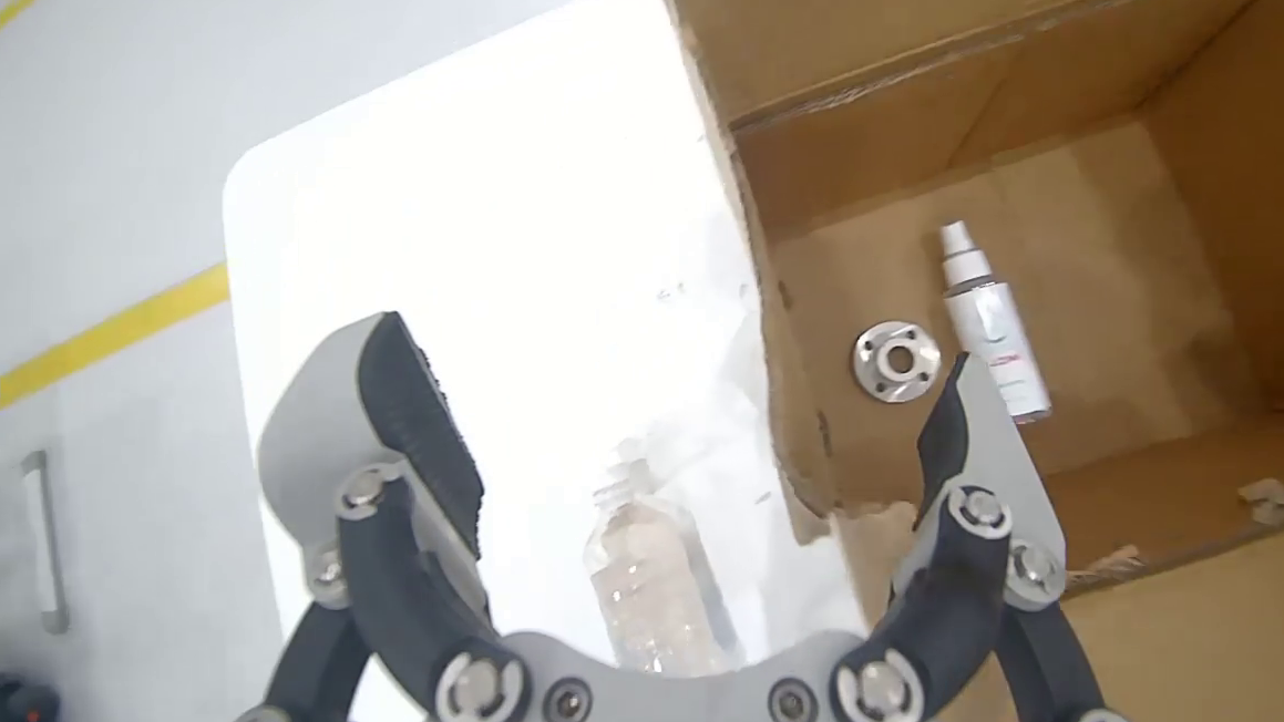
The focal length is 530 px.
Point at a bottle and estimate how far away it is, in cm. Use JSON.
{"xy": [978, 303], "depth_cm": 34.9}
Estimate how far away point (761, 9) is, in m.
0.214
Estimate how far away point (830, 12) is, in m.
0.223
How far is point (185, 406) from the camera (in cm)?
122.5
